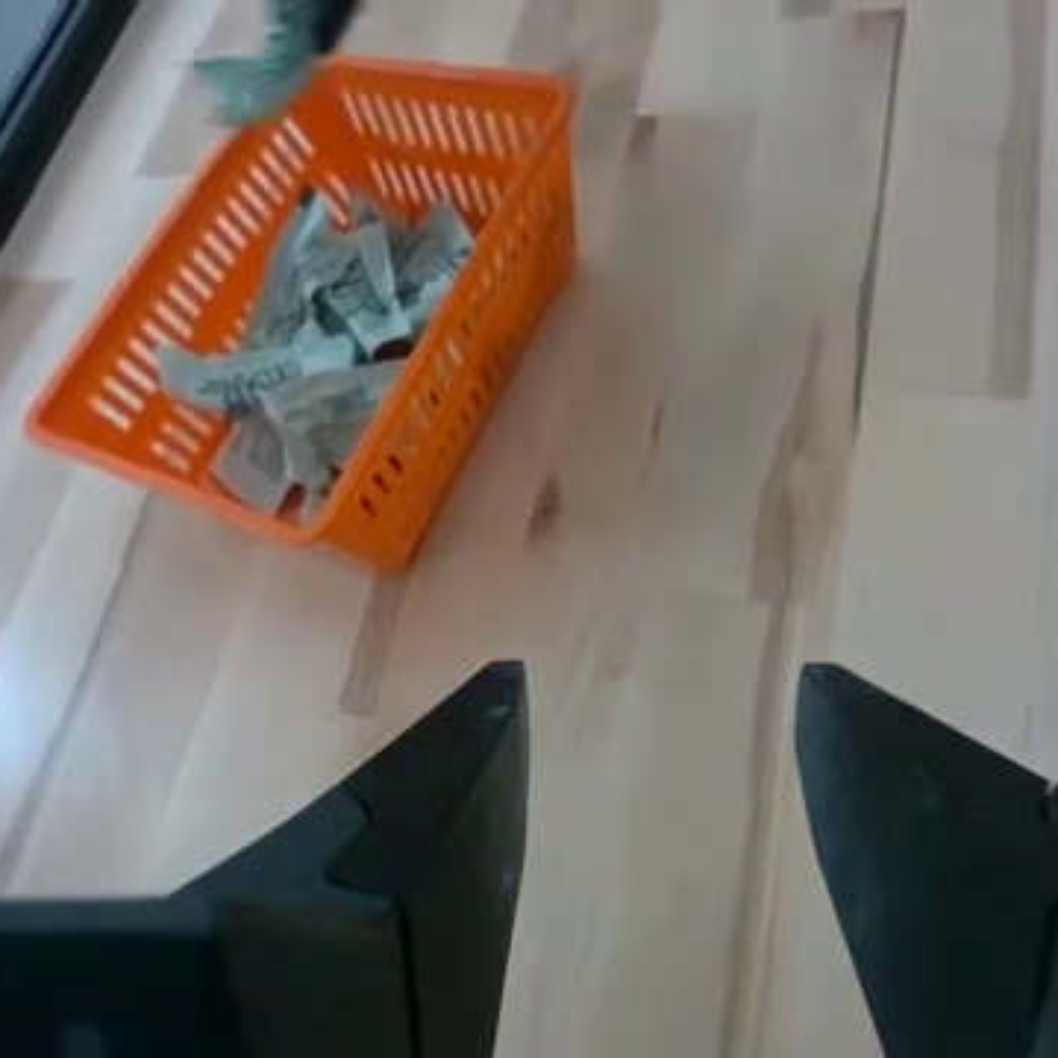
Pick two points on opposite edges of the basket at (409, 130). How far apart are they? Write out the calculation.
True span ≈ 11.4 cm
Edge pixels: (185, 197), (507, 374)
Apparent span = √((507 − 185)² + (374 − 197)²) = 367 px
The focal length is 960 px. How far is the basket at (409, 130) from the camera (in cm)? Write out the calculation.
Distance = focal length × true span ÷ apparent span = 960 × 11.4 ÷ 367 = 29.8 cm
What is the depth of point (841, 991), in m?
0.204
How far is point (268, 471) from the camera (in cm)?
29.7
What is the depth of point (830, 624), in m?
0.238
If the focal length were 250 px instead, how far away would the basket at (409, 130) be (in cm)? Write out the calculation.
Distance = focal length × true span ÷ apparent span = 250 × 11.4 ÷ 367 = 7.8 cm
